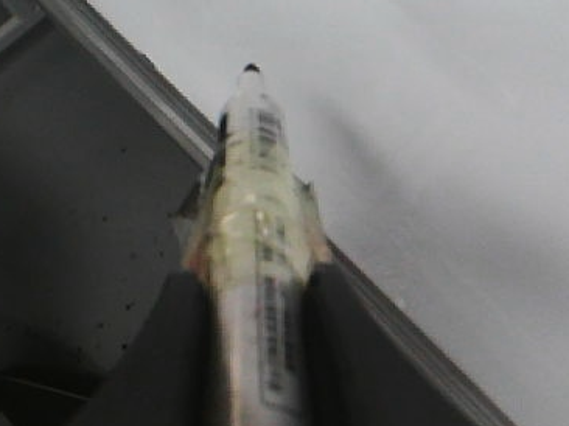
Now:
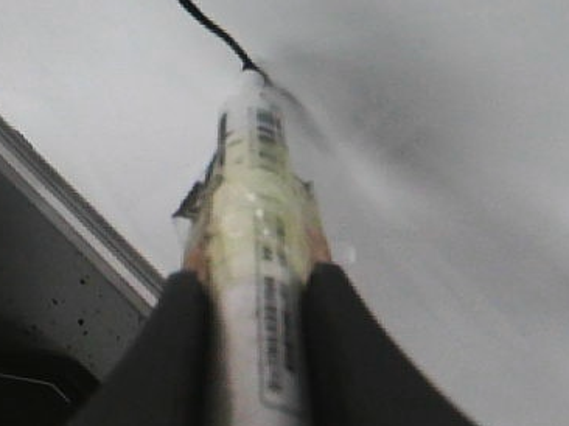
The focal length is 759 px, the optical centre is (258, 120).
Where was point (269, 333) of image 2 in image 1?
moved
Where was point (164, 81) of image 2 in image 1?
out of view
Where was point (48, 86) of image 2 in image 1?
[180, 7]
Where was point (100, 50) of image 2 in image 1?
out of view
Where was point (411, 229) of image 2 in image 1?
[489, 89]
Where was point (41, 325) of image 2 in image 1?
[85, 347]
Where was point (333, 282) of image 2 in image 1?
on the gripper
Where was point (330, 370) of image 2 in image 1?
on the gripper
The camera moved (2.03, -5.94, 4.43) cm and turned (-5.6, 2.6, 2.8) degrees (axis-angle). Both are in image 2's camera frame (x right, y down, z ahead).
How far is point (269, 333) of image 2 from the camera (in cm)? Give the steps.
In image 1: it moved, so can't triangulate
Depth ≈ 10.1 cm
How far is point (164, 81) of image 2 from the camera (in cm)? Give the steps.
In image 1: out of view, so can't triangulate
Depth ≈ 20.8 cm
